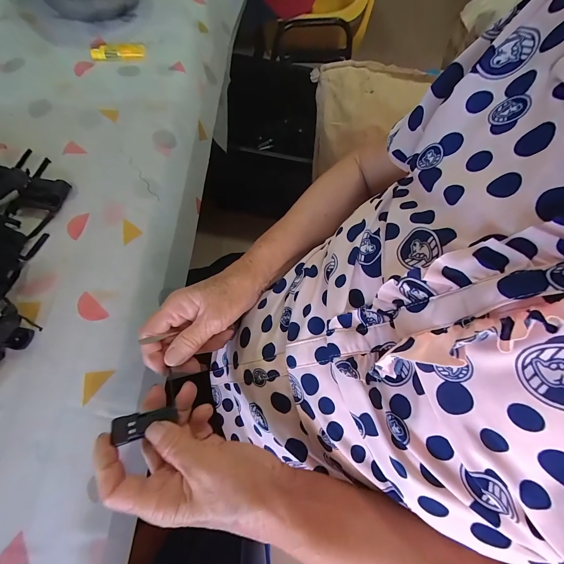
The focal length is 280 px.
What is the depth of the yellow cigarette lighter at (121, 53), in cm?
45.2
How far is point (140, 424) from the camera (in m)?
0.222
